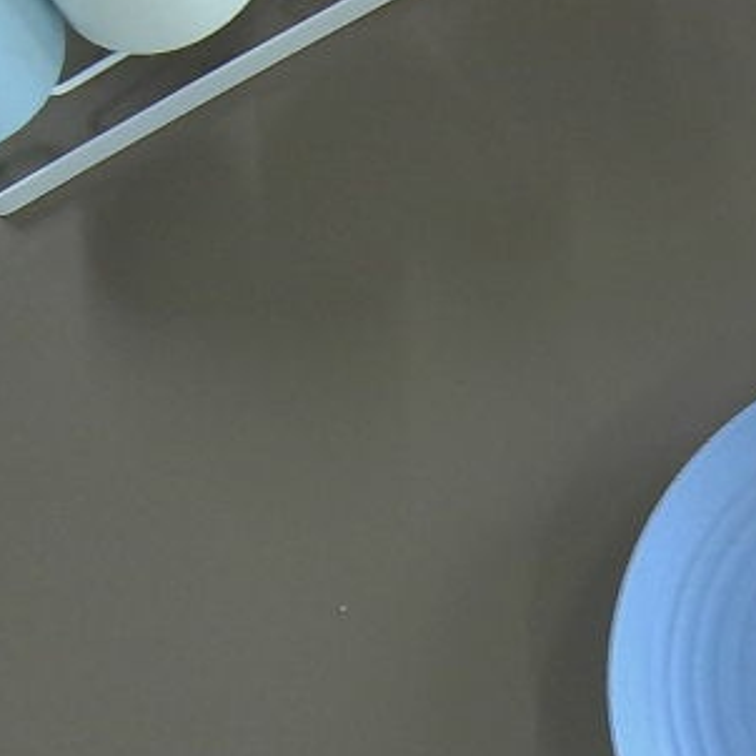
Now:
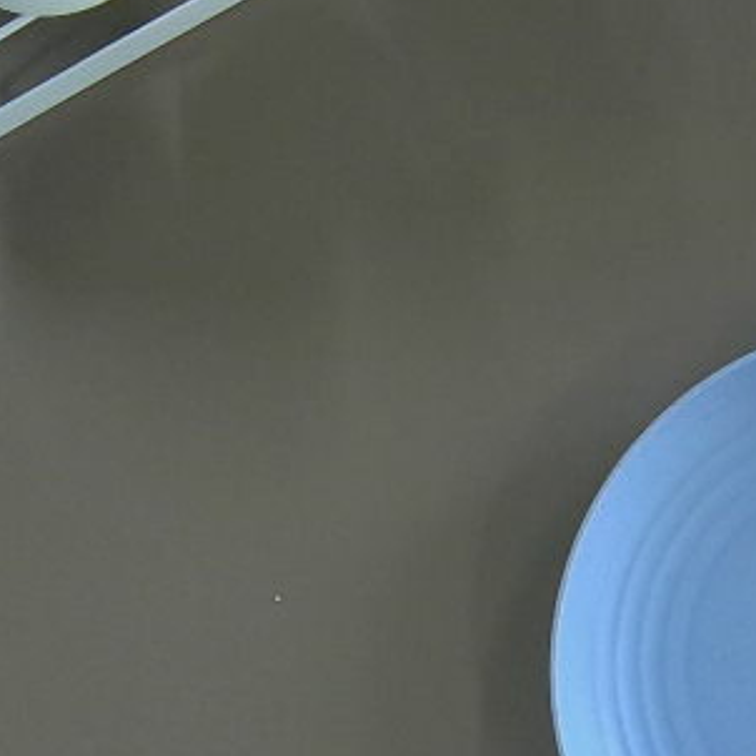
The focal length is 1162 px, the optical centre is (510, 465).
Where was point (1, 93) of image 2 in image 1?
[91, 127]
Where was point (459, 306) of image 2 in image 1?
[521, 328]
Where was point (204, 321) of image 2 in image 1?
[278, 341]
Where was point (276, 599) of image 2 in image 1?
[344, 607]
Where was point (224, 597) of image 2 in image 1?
[294, 604]
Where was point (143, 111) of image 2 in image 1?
[224, 142]
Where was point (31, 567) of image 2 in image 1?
[112, 573]
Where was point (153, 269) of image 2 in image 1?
[231, 291]
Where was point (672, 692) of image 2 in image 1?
[725, 701]
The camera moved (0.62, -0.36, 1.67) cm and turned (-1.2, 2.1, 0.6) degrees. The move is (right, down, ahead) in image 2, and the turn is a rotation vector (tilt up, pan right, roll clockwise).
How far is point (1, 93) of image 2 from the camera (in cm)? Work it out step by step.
In image 1: (91, 127)
Lens distortion: small
Without the rotation = (91, 127) rotated by (1.2, -2.1, -0.6) degrees = (36, 100)
Shift in x = 36 - 1 = 35 px
Pixels from centre = 36 - 510 = -474 px
Depth = (focal length · move right - pixels from centre · move ahead) / shift = (1162 · 0.62 - (-474) · 1.67) / 35 = (720.44 - (-791.58)) / 35 = 1512.02 / 35 = 43.2 cm
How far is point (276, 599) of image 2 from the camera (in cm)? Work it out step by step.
In image 1: (344, 607)
Lens distortion: small
Without the rotation = (344, 607) rotated by (1.2, -2.1, -0.6) degrees = (302, 585)
Shift in x = 302 - 276 = 26 px
Pixels from centre = 302 - 510 = -208 px
Depth = (focal length · move right - pixels from centre · move ahead) / shift = (1162 · 0.62 - (-208) · 1.67) / 26 = (720.44 - (-347.36)) / 26 = 1067.8 / 26 = 41.1 cm
